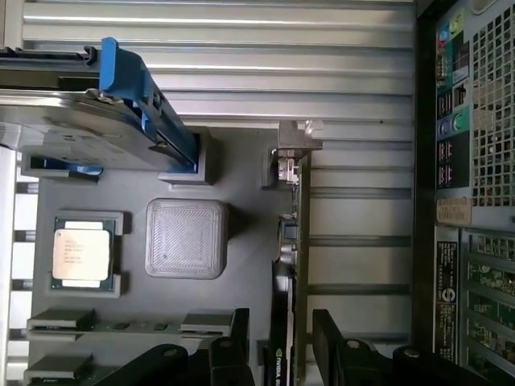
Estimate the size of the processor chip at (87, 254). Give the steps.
Real span ~ 4.3 cm
Endpoints: (53, 253), (109, 255)
Span in the image = sqrt((109 - 53)**2 + (255 - 253)**2) = 56 px
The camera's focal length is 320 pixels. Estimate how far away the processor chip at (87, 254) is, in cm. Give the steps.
Depth = focal length * real span / span in the image = 320 * 4.3 / 56 = 24.6 cm
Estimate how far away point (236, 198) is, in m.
0.256
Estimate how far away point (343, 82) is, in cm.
26.5
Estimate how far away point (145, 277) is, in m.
0.251
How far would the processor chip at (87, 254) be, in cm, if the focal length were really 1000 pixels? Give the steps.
Depth = focal length * real span / span in the image = 1000 * 4.3 / 56 = 76.8 cm
